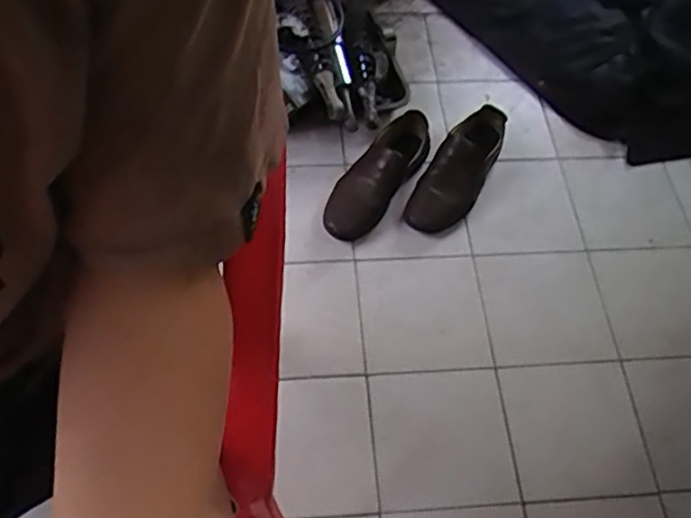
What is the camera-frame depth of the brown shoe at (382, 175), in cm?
117.4
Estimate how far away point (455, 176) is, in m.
1.147
